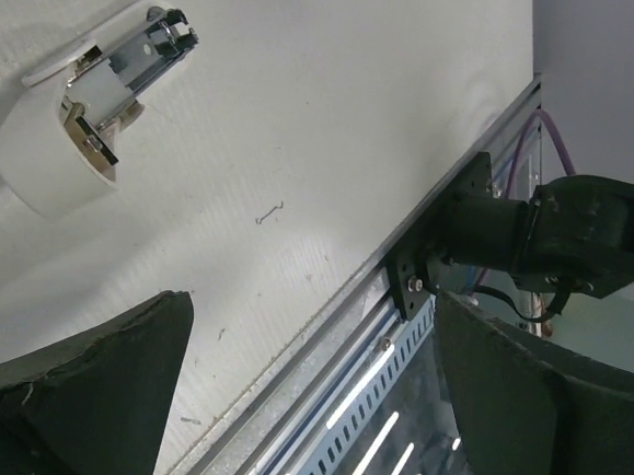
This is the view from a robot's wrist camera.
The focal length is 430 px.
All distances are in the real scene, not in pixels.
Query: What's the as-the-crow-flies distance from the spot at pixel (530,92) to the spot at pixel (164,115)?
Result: 50.7 centimetres.
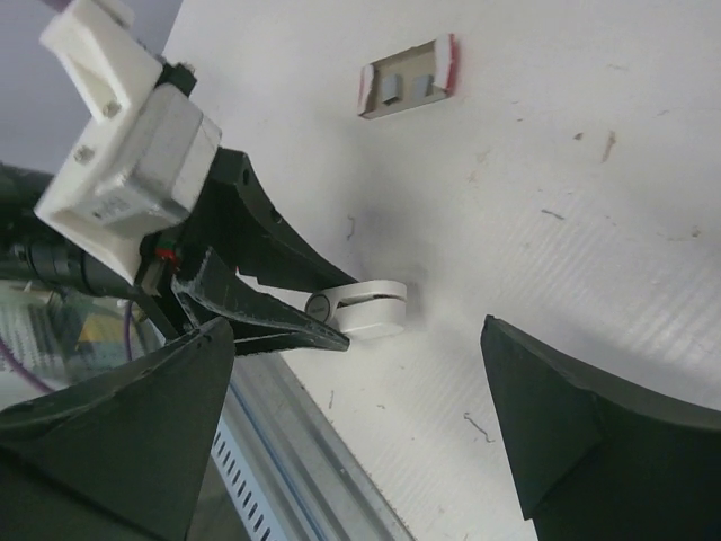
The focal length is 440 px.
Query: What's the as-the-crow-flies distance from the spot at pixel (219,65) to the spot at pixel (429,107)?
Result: 31.5 centimetres.
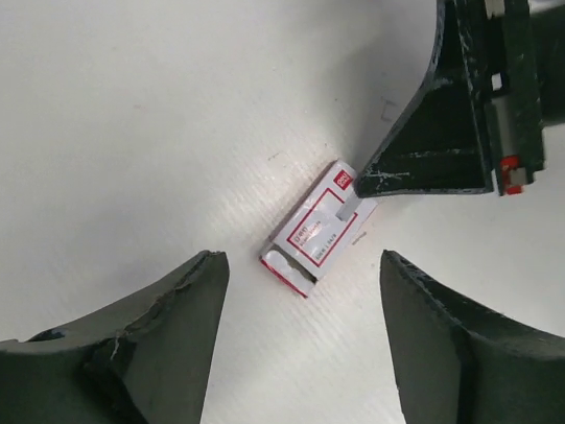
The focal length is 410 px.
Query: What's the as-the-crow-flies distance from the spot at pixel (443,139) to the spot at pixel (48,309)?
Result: 23.1 centimetres.
